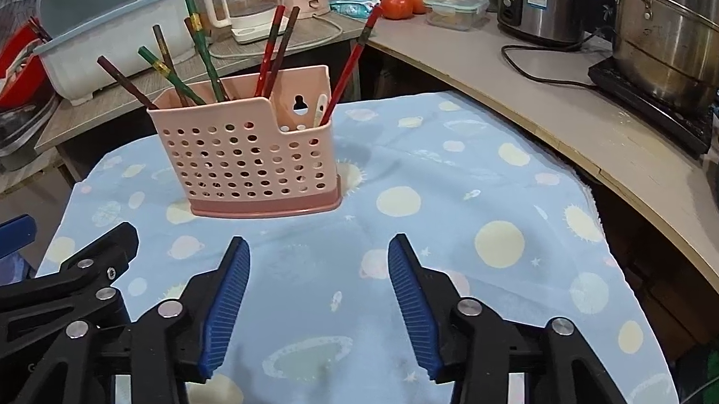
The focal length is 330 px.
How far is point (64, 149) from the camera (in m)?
0.59
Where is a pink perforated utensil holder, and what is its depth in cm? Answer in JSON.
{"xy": [235, 161], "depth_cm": 32.9}
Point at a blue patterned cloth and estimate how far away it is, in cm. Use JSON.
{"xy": [321, 402], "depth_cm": 20.2}
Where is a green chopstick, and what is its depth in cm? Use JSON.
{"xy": [146, 53], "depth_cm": 26.6}
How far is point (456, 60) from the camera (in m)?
0.57
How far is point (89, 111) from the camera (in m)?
0.58
